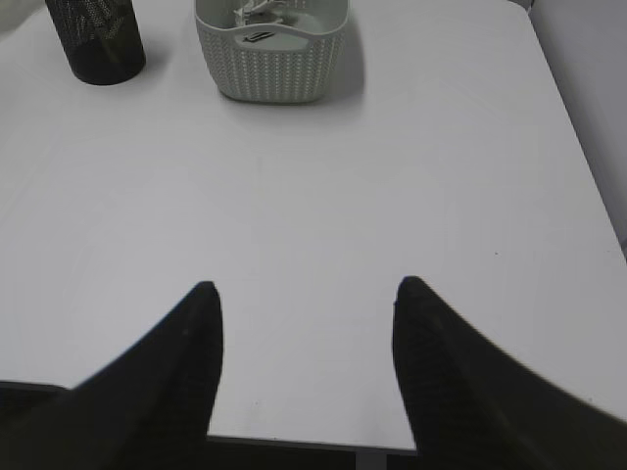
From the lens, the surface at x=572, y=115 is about 54.4 centimeters away.
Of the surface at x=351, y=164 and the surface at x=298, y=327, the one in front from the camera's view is the surface at x=298, y=327.
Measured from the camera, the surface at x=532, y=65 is 57.1 centimeters away.
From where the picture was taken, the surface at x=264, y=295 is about 36.5 centimeters away.
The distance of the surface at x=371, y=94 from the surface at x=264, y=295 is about 26.7 centimeters.
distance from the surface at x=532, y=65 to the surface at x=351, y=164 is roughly 28.1 centimeters
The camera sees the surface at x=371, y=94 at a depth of 52.1 centimeters.
